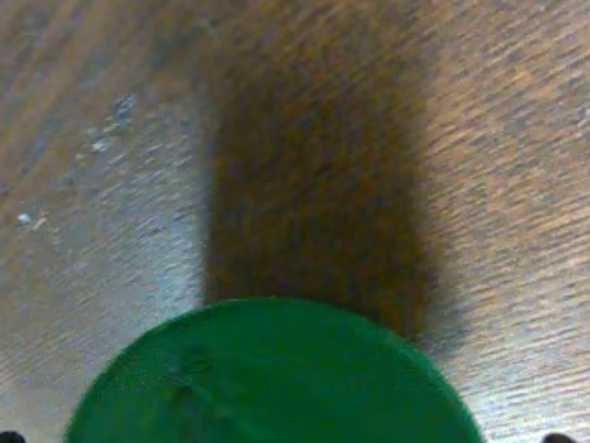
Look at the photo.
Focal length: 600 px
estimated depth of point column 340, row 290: 11 centimetres
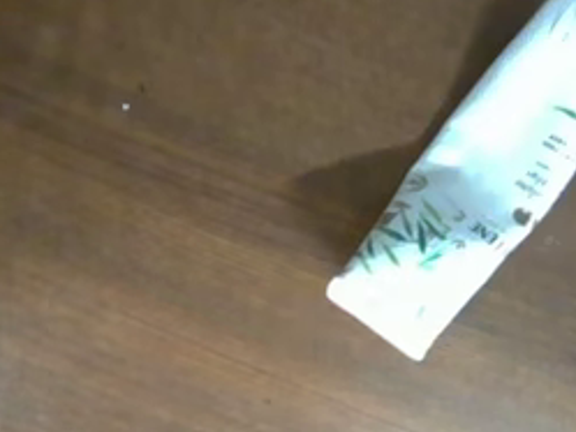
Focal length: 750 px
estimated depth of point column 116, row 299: 36 centimetres
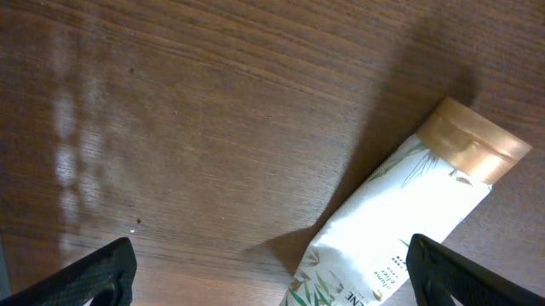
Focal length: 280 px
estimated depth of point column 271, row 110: 17 centimetres
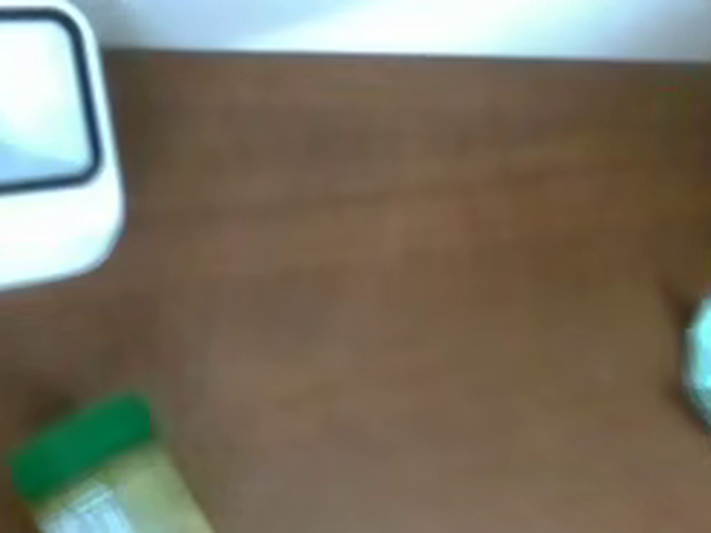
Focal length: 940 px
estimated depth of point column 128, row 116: 54 centimetres
